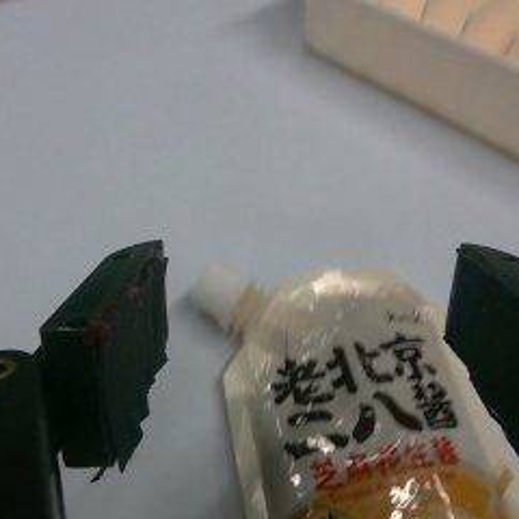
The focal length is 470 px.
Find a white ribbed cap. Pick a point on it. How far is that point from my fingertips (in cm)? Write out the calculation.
Where the fingertips would meet: pixel (306, 291), depth ≈ 11.4 cm
White ribbed cap: pixel (217, 290), depth ≈ 18.8 cm
Forward = object depth - fingertip depth = 18.8 - 11.4 = 7.4 cm
Right of the fingertips ≈ -2.9 cm
Down from the fingertips ≈ 0.5 cm
Straight-line distance = sqrt(forward^2 + right^2 + down^2) = sqrt(7.4^2 + (-2.9)^2 + 0.5^2) = 8.0 cm
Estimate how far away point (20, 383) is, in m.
0.064
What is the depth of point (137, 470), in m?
0.146
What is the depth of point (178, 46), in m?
0.306
